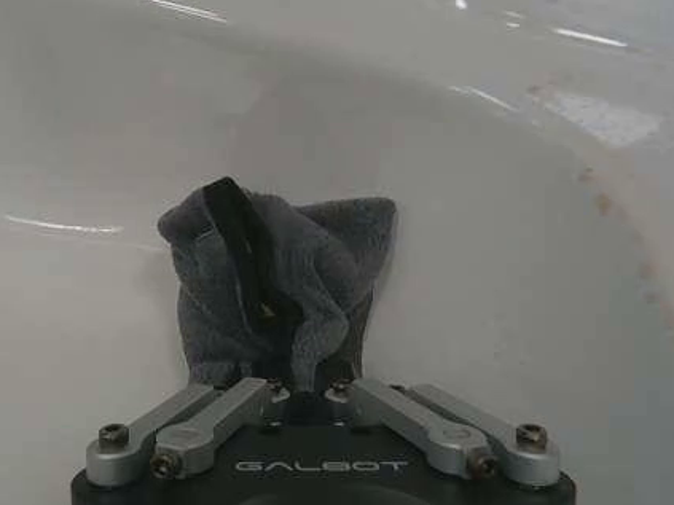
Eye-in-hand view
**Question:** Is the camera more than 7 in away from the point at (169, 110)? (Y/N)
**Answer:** Y

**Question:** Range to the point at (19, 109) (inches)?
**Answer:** 10.0

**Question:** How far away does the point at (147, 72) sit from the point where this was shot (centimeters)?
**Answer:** 23.6

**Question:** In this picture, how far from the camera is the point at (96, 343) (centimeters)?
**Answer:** 24.7

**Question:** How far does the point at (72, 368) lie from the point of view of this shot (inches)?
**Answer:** 9.5

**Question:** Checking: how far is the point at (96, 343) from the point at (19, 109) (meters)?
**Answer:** 0.107

